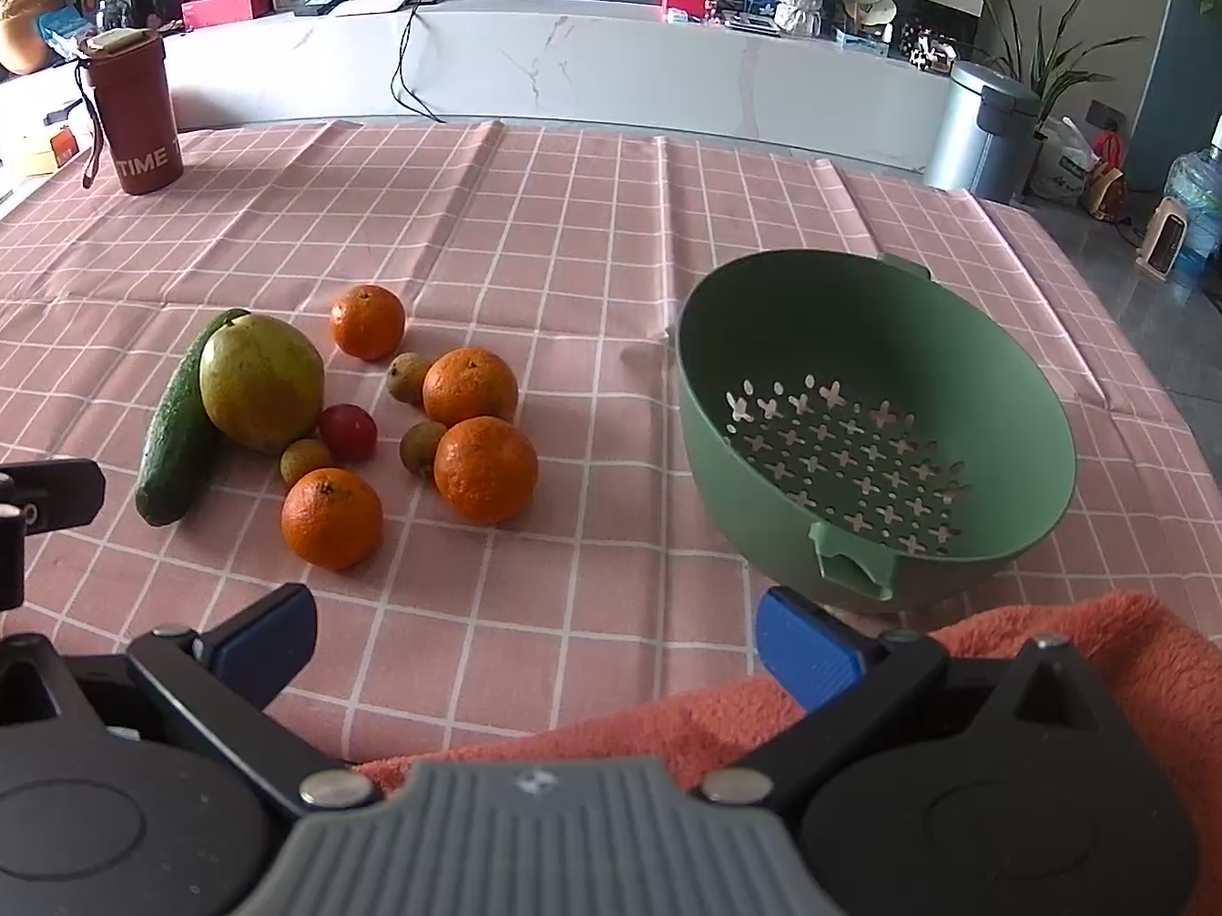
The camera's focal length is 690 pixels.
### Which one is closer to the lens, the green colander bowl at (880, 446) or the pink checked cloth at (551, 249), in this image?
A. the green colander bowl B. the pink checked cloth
A

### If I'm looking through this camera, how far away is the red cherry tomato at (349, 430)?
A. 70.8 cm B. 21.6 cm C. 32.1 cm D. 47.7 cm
C

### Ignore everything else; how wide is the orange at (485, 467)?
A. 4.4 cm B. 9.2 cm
A

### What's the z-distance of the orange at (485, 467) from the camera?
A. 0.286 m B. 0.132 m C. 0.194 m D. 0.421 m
A

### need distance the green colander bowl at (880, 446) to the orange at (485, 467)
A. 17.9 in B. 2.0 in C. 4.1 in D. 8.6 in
D

